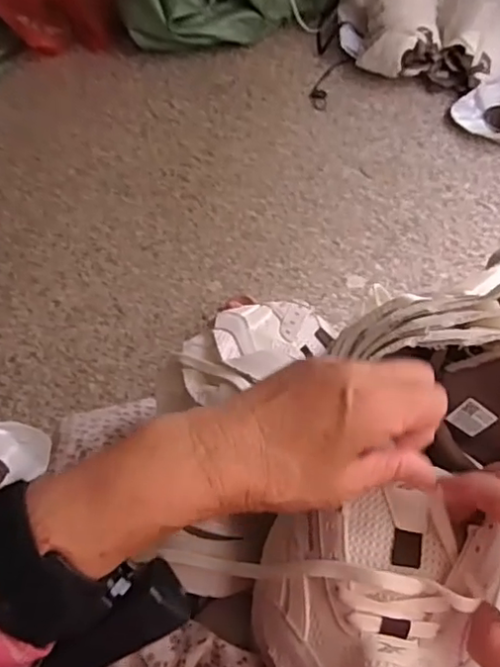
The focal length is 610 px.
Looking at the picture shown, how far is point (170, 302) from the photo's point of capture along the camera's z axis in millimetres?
1102

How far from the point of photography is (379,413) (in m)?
0.270

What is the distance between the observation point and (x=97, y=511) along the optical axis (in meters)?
0.252

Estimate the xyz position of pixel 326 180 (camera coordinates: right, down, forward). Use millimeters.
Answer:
(154, -293, 1251)

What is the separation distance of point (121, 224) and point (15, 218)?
0.707 feet

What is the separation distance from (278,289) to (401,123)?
1.645ft

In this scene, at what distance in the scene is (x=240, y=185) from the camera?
1.268 meters

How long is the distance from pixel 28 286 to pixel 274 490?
0.997 metres

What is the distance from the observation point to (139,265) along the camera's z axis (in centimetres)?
116.4

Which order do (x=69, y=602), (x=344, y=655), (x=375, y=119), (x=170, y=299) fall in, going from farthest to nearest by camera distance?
(x=375, y=119), (x=170, y=299), (x=344, y=655), (x=69, y=602)

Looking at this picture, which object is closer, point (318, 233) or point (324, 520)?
point (324, 520)

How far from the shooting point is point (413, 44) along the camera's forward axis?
1.287 meters

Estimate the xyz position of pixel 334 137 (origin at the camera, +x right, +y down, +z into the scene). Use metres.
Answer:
(0.179, -0.399, 1.332)

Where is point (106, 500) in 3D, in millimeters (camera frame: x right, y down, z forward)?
(-59, 69, 254)

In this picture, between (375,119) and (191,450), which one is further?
(375,119)

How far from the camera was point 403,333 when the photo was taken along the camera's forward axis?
1.248 feet

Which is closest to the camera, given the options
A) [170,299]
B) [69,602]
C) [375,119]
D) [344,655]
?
[69,602]

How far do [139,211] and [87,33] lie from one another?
59.9 cm

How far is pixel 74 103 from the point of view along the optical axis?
1.474m

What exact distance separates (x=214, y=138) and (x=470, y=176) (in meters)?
0.532

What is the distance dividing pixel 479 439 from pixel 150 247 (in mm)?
877

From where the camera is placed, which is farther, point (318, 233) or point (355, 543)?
point (318, 233)

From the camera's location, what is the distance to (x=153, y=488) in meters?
0.256
